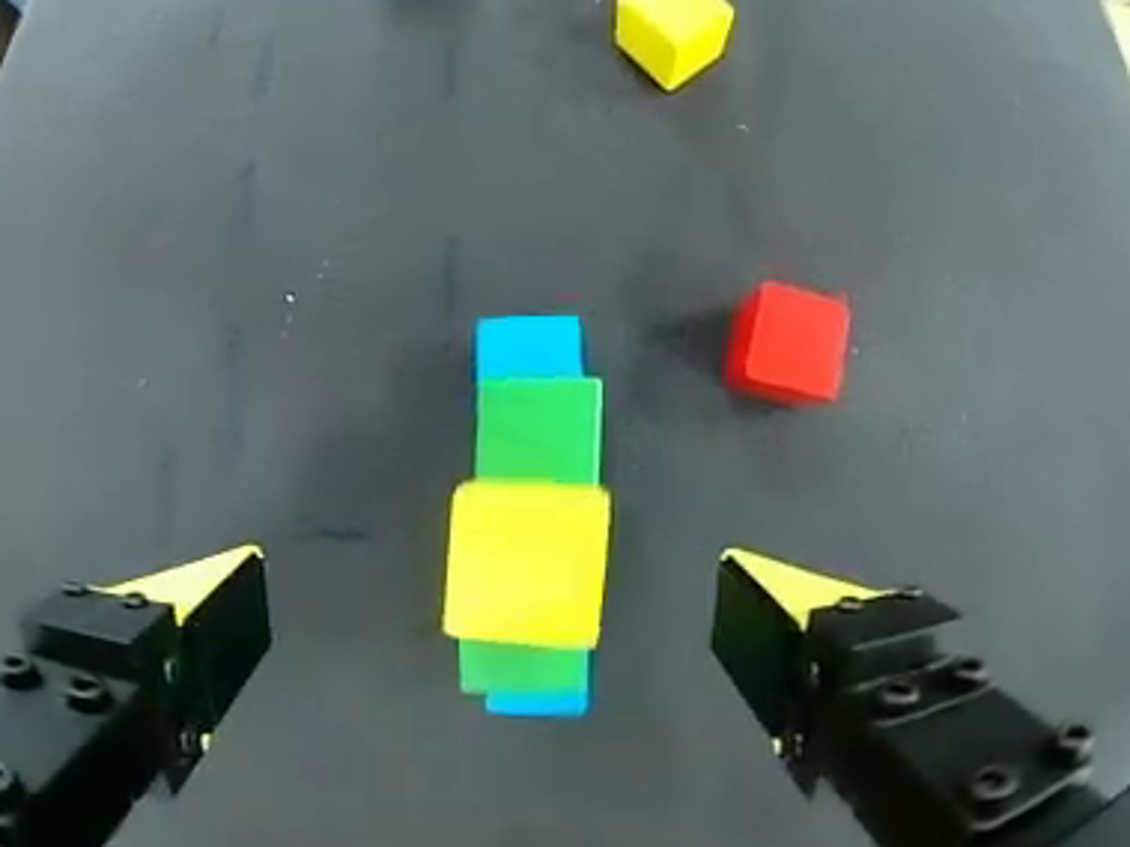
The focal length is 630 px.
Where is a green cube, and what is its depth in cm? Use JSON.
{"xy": [541, 427], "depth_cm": 14.9}
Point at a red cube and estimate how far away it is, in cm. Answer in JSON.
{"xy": [788, 353], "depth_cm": 17.2}
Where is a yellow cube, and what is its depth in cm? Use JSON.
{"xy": [675, 19], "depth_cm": 19.3}
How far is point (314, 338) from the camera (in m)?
0.22
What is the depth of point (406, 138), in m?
0.23
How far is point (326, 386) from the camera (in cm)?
22.1
